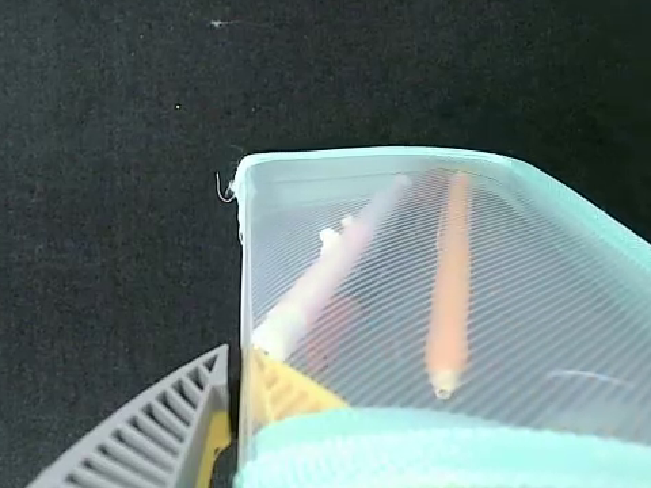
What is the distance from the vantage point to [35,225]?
261 mm

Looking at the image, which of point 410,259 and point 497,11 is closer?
point 410,259

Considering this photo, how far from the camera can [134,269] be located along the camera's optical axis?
26.4 centimetres

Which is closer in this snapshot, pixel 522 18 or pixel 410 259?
pixel 410 259

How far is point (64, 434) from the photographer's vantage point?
0.859 ft

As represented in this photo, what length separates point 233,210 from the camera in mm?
268

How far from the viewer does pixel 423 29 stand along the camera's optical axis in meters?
0.28

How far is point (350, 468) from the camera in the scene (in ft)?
0.27

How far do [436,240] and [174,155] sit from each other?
11.9 cm

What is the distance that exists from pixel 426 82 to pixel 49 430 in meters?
0.23

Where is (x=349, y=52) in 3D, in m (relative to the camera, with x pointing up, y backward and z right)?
(0.083, -0.273, 0.010)

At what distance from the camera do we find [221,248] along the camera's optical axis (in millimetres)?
268

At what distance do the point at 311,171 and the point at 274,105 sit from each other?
0.04 metres

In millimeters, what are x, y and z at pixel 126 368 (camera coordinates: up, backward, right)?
(-55, -264, -87)

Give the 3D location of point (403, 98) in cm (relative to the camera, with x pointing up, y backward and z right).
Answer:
(6.3, -27.5, 3.3)

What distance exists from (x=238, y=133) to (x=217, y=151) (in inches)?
0.46

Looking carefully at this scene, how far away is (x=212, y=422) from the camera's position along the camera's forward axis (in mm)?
107

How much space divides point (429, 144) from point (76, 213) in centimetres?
15.7

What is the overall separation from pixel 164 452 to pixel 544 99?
24.2cm

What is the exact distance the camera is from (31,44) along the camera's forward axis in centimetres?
26.1
